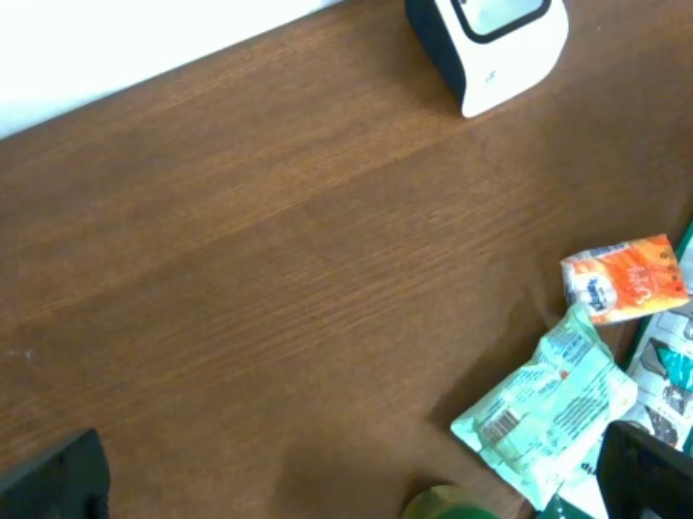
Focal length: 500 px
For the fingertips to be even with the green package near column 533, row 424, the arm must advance 19.1 centimeters.
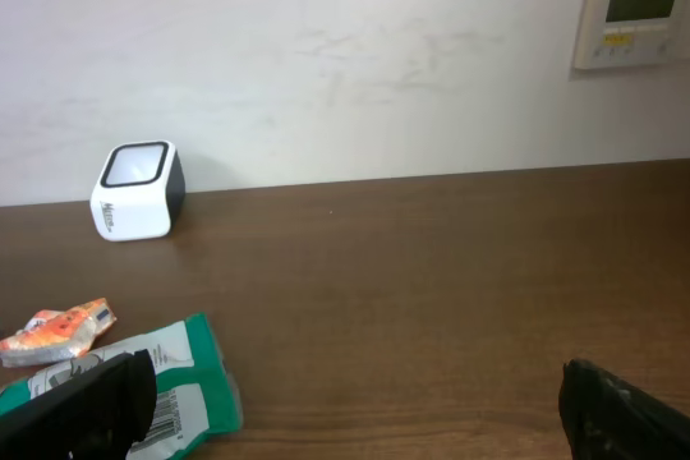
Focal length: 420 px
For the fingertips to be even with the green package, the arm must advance 12.4 centimeters.
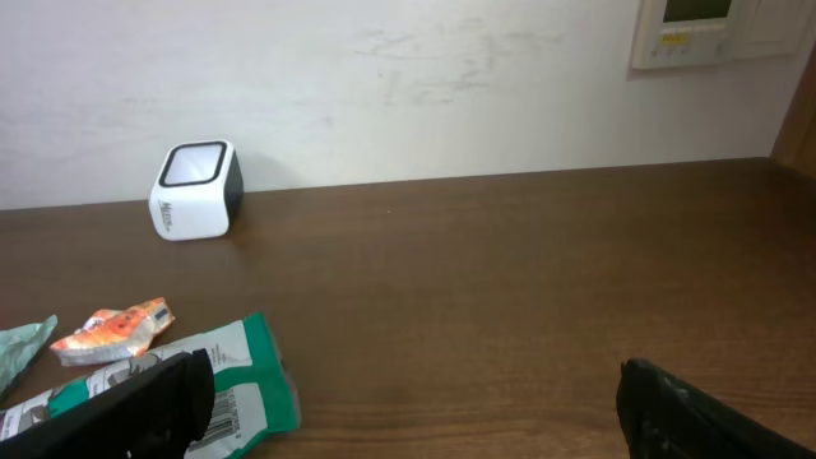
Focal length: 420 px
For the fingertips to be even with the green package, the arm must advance 12.4 centimeters.
